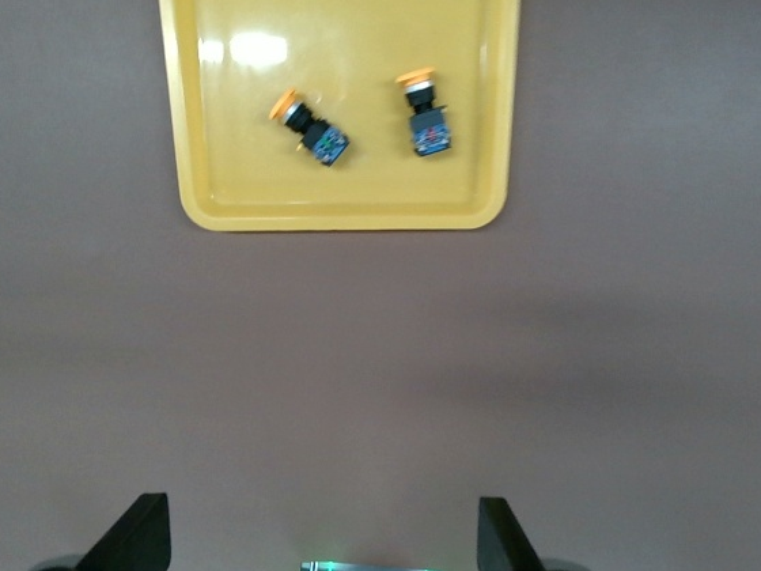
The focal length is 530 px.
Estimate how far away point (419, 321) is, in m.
0.605
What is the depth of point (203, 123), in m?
0.542
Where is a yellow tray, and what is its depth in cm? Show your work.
Pixel: (238, 44)
Endpoints: (171, 110), (511, 110)
Span in the image = 511 - 171 = 340 px
Actual span ≈ 33.4 cm
Distance = focal length · actual span / span in the image = 530 · 33.4 / 340 = 52.1 cm
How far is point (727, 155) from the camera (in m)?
0.543
